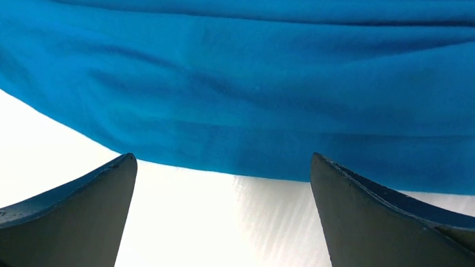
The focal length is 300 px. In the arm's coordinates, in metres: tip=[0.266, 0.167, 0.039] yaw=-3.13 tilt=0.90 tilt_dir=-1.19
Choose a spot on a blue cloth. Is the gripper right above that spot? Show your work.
Blue cloth: pixel (227, 65)
Spot straight below the gripper: (246, 151)
Error right in the picture ≈ -0.010 m
Error up in the picture ≈ 0.051 m
Picture right, in the arm's axes = (cos(yaw), sin(yaw)) = (cos(-3.13), sin(-3.13)) = (-1.000, -0.012)
Picture up, in the arm's axes = (-sin(yaw), cos(yaw)) = (0.012, -1.000)
Move = error right × picture right + error up × picture up = -0.010 × (-1.000, -0.012) + 0.051 × (0.012, -1.000) = (0.011, -0.051) m
New position = tip + move = (0.266, 0.167) + (0.011, -0.051) = (0.277, 0.116) m
Length of the move = √(0.011² + (-0.051)²) = 0.052 m
Lined up (within 0.02 m)? 0.052 ≥ 0.02, so no
